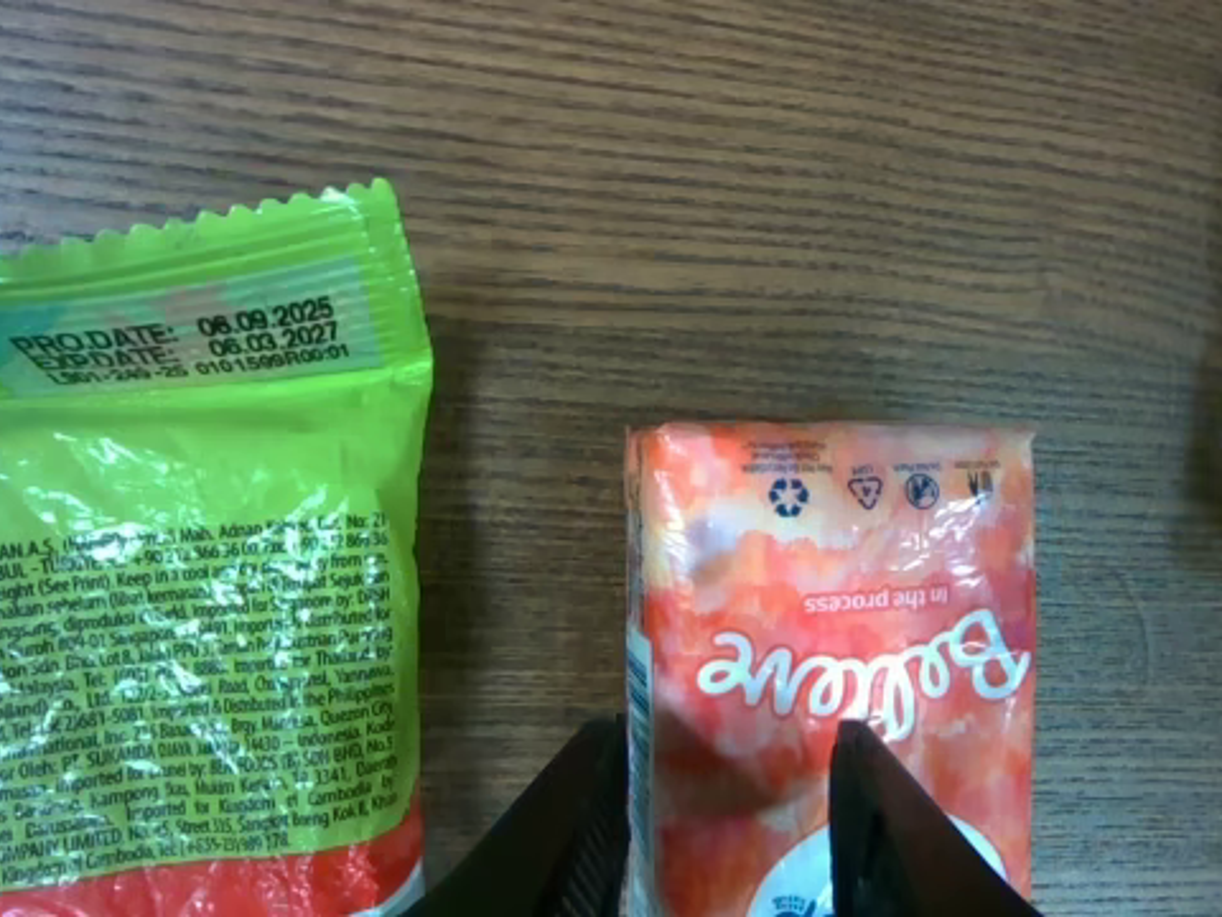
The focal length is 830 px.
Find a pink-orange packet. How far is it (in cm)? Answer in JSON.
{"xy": [833, 536], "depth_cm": 9.9}
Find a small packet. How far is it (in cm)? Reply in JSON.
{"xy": [179, 368], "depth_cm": 9.5}
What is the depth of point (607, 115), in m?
0.12
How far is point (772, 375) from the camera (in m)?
0.13
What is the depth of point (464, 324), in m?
0.12
